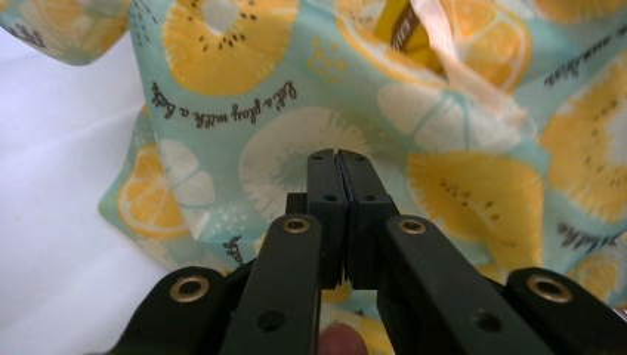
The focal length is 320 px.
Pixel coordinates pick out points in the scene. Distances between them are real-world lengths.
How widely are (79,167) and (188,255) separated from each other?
0.079 m

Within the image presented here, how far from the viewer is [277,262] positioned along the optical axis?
62 millimetres

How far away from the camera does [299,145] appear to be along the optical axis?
118 mm

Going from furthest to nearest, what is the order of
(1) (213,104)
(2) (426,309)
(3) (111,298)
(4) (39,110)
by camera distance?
1. (4) (39,110)
2. (3) (111,298)
3. (1) (213,104)
4. (2) (426,309)

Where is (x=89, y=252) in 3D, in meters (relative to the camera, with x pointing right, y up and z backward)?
(-0.097, -0.033, -0.139)

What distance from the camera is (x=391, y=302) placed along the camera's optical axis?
73mm

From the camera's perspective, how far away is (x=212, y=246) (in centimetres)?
12.7

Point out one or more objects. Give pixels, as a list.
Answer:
- pale strap (476, 85)
- printed cloth (457, 184)

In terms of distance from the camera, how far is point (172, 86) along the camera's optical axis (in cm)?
11.0

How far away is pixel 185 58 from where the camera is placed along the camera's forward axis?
11.1 cm

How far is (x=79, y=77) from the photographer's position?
191 millimetres

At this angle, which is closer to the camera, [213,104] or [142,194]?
[213,104]

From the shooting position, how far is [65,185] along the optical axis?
6.02 inches

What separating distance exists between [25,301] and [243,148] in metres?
0.104

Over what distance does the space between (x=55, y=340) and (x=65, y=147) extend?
0.308 ft

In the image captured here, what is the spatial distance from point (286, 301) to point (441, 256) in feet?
0.105

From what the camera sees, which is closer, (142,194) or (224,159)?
(224,159)

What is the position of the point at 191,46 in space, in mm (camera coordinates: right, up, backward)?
(-42, 45, -110)
